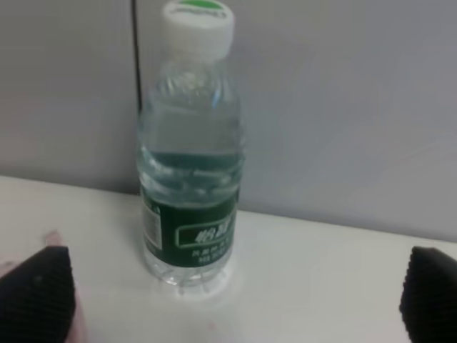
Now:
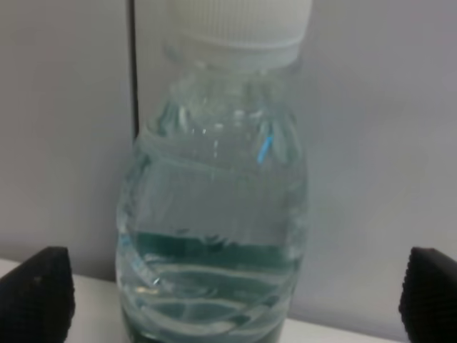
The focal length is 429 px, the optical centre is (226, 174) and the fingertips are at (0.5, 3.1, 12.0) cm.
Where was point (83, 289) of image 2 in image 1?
[106, 198]
